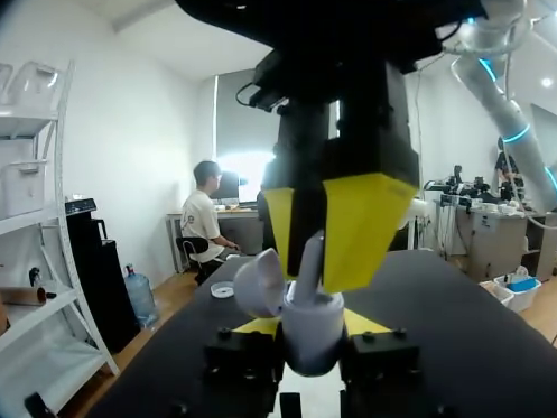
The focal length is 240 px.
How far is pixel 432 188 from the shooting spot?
6.723ft

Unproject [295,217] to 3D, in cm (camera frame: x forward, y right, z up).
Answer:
(9.0, 0.6, -0.3)

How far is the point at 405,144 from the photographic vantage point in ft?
0.20

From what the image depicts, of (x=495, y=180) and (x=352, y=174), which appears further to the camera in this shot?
(x=495, y=180)

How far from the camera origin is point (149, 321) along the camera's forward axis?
1471mm

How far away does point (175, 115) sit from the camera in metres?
2.49

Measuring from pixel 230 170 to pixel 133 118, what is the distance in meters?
1.31

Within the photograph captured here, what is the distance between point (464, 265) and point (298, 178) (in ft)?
8.17

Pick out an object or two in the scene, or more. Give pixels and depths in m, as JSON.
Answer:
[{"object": "white earbud", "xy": [311, 267], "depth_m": 0.077}]

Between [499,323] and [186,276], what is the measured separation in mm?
2687

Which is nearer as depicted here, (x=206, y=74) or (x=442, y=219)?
(x=442, y=219)

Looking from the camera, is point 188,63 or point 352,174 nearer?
point 352,174

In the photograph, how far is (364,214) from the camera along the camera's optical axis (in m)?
0.06

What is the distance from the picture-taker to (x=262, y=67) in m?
0.11

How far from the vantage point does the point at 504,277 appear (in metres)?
1.03

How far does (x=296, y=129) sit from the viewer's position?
10.0 cm

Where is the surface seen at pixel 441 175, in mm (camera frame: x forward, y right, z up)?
(2486, 2059, 466)

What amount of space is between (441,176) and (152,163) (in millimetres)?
3398
